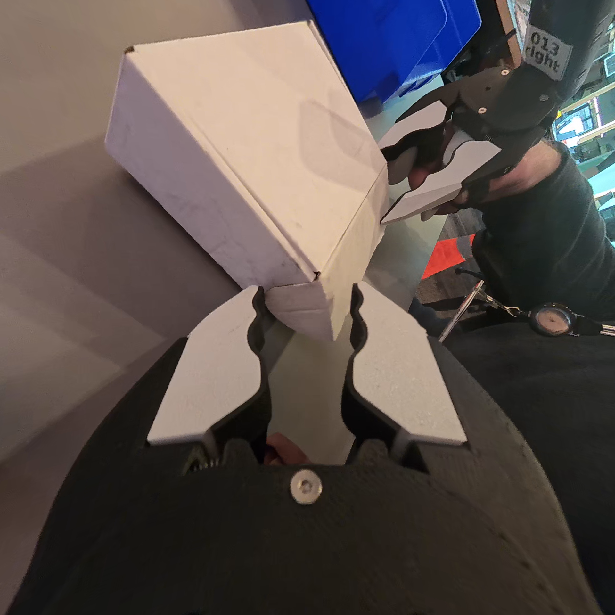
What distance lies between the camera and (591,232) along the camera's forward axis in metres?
0.268

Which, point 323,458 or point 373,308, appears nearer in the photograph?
point 373,308

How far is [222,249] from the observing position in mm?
140

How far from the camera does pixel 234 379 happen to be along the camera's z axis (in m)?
0.075

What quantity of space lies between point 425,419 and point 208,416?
5.5 cm

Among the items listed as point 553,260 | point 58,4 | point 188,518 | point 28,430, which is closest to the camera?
point 188,518

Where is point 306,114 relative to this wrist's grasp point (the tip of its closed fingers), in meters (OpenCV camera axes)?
(-0.001, -0.099, 0.003)

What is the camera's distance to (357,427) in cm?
7.2

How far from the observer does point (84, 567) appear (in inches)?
1.57

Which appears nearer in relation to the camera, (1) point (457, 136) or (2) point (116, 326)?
(2) point (116, 326)

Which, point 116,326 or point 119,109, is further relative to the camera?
point 116,326

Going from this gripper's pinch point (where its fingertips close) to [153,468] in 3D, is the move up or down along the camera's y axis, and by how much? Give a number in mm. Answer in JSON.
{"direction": "down", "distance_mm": 45}

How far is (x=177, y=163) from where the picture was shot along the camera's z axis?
11.0 centimetres

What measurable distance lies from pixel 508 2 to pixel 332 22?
151.3cm

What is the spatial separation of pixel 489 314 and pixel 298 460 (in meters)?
0.317

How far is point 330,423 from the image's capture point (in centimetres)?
20.2

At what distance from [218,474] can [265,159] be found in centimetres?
12.2

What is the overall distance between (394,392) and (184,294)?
0.410 feet

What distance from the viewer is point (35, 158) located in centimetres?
11.5

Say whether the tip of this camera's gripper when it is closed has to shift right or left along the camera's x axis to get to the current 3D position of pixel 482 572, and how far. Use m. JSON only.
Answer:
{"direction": "right", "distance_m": 0.027}

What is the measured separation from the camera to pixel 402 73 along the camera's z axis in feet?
0.851

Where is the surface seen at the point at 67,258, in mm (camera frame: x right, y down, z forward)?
(-109, -22, 117)

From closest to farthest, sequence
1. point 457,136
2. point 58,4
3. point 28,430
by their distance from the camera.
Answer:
point 28,430
point 58,4
point 457,136

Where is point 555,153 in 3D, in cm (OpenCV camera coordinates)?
(23.8, -14.7, 24.8)

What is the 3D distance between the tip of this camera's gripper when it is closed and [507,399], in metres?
0.201

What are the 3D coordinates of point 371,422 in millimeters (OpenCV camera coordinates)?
(17, 30, 67)

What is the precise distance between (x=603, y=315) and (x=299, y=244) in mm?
354
